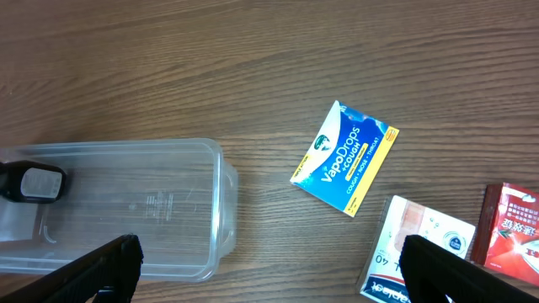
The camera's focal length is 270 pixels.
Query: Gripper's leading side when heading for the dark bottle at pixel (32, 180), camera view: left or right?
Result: left
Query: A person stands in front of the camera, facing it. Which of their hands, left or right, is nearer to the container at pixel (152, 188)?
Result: right
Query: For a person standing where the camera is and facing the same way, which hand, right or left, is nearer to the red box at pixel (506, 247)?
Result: right
